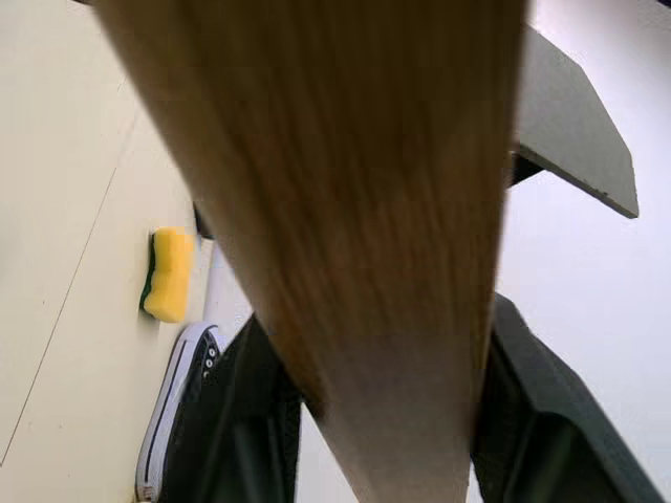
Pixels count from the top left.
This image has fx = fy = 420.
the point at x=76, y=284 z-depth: 288 mm.
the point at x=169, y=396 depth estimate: 447 mm.
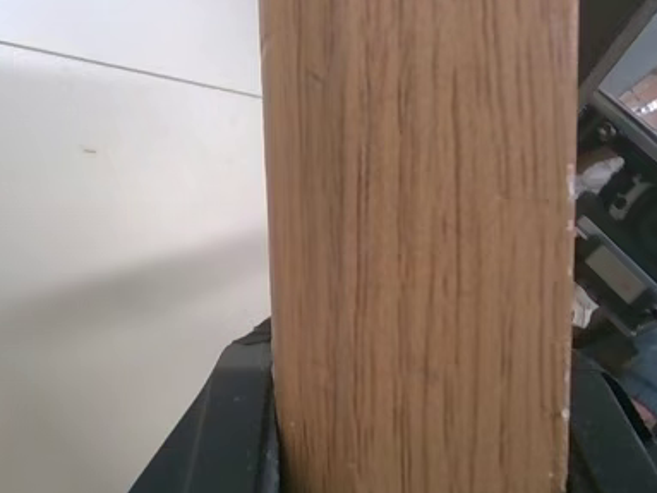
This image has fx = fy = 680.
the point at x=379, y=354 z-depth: 65 mm.
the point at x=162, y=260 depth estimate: 278 mm.
